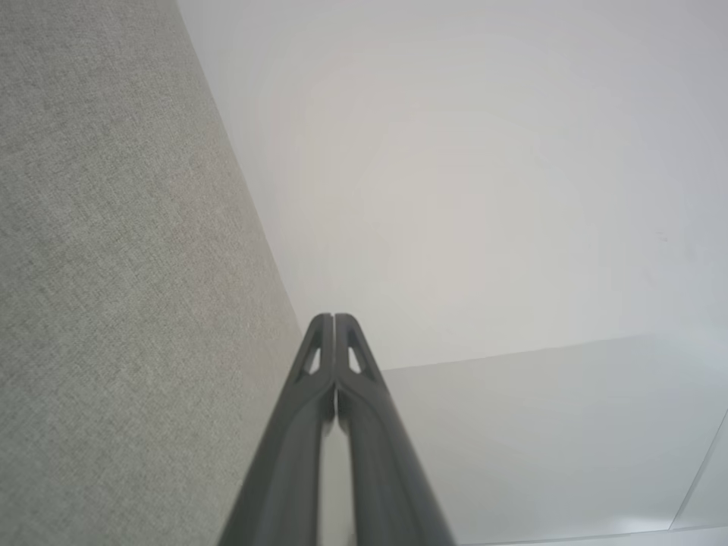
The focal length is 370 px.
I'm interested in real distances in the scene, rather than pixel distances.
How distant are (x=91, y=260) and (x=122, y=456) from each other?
10.1cm

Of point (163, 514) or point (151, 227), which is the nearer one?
point (163, 514)

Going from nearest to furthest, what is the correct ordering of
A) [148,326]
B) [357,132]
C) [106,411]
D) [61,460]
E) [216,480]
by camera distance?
1. [61,460]
2. [106,411]
3. [148,326]
4. [216,480]
5. [357,132]

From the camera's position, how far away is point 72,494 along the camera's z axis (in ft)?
0.472

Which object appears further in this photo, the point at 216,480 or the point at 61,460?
the point at 216,480

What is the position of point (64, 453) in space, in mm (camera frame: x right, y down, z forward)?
(-129, 78, 144)

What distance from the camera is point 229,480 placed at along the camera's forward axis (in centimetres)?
25.8

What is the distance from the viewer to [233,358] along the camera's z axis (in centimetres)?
29.9

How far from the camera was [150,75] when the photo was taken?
0.273 meters

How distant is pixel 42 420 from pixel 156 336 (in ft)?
0.256

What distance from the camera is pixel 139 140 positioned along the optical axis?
23.8cm

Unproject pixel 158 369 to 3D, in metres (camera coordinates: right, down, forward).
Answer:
(-0.121, 0.057, 0.208)

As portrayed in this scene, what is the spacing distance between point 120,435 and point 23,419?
51 millimetres

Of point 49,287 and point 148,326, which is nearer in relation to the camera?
point 49,287

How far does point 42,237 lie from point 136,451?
0.381 feet

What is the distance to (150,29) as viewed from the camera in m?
0.289

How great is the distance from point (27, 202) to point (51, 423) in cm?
9.6

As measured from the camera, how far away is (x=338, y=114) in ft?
1.596

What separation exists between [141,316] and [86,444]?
0.073 metres

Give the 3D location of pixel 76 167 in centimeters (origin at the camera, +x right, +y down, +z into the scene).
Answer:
(-14.8, -5.5, 18.0)

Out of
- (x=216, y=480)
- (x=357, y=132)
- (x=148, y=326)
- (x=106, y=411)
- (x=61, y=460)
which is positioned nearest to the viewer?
(x=61, y=460)

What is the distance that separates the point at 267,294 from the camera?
1.366 ft

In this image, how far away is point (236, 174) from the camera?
1.348 ft
